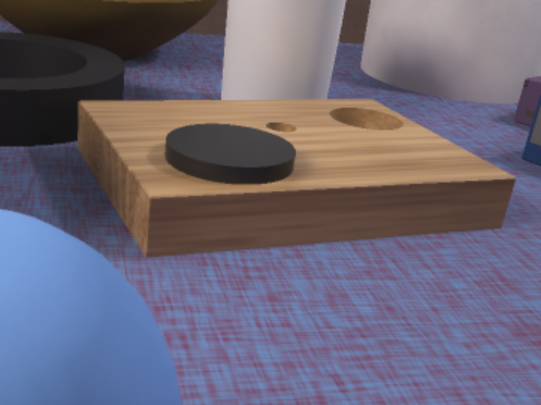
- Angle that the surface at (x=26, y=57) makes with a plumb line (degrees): 0°
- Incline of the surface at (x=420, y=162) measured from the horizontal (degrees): 0°
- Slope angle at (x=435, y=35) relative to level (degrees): 89°
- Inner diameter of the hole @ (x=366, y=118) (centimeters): 3.2 centimeters
